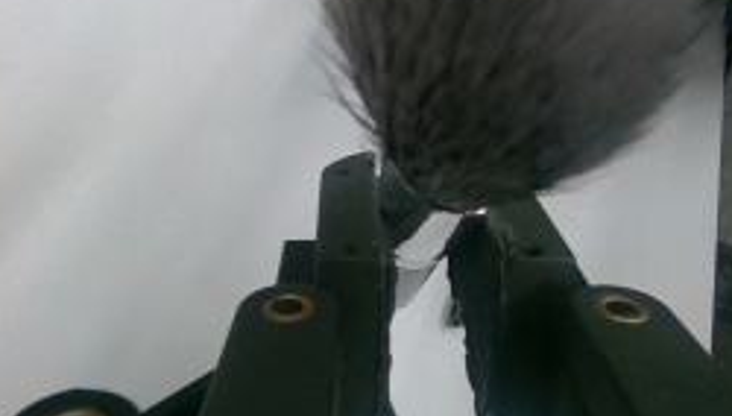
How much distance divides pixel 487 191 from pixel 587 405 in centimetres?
2.5

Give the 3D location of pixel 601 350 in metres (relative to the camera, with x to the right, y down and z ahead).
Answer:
(0.024, 0.015, 0.067)

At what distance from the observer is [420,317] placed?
22.9cm

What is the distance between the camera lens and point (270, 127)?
25.1 cm

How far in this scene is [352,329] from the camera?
79 mm

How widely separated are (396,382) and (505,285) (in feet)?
0.480

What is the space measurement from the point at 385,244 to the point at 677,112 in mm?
254

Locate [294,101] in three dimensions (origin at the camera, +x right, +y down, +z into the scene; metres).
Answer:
(-0.029, -0.044, 0.258)

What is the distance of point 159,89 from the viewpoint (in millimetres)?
249

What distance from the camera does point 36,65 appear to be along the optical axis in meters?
0.244

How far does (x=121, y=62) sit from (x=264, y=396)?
22.3cm

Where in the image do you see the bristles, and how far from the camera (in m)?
(502,7), 0.061 m

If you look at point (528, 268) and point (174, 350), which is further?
point (174, 350)

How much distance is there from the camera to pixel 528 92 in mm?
63

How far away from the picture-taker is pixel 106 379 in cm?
20.2

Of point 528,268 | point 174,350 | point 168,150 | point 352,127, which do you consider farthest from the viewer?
point 352,127

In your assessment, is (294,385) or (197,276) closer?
(294,385)

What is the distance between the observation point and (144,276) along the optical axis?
0.218 metres
